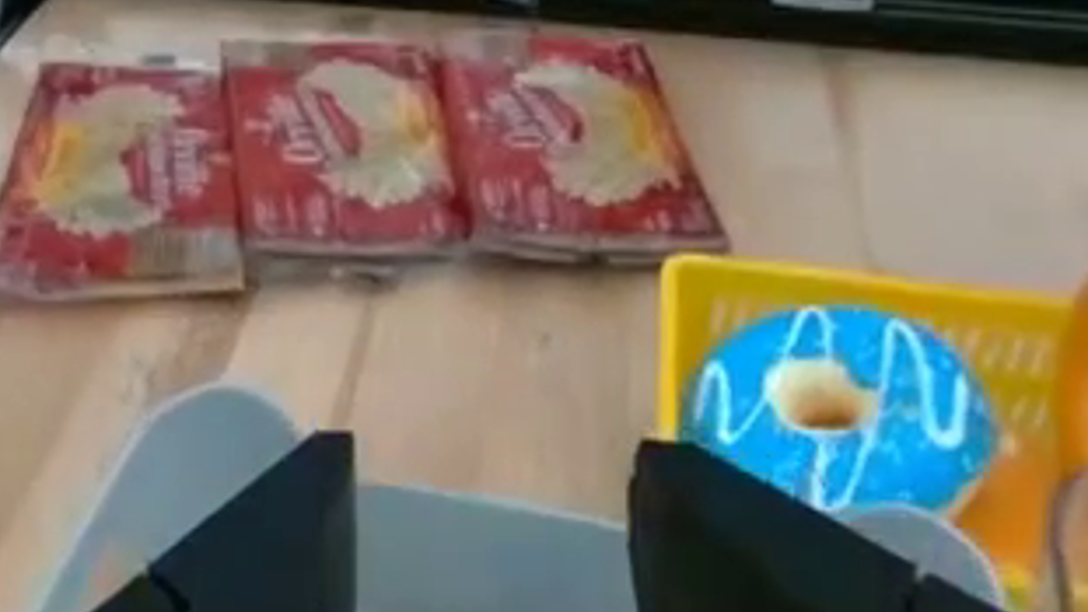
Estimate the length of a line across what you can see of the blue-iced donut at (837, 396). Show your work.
Real size: about 7.6 cm
Opposite edges: (722, 343), (981, 473)
Apparent size = sqrt((981 - 722)^2 + (473 - 343)^2) = 290 px
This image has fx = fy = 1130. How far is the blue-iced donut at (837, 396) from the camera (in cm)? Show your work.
Distance from the camera = focal length * real size / apparent size = 1130 * 7.6 / 290 = 29.6 cm
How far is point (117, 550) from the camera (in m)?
0.260
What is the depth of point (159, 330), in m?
0.416
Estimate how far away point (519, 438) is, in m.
0.375
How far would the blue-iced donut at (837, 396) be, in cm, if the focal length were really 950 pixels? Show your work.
Distance from the camera = focal length * real size / apparent size = 950 * 7.6 / 290 = 24.9 cm
